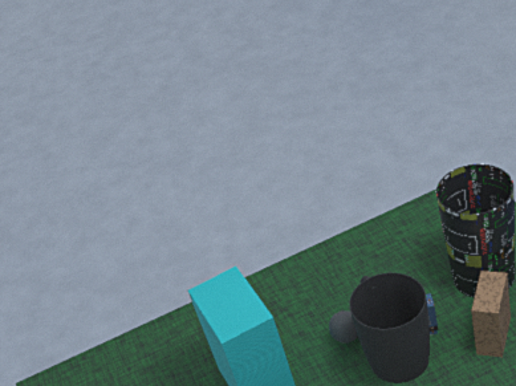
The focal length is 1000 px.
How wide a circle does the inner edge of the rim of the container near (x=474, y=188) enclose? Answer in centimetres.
9cm.

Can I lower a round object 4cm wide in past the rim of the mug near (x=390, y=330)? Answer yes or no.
Yes.

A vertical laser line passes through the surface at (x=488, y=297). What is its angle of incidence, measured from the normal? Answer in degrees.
0°.

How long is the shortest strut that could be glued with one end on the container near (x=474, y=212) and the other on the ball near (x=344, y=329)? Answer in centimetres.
13cm.

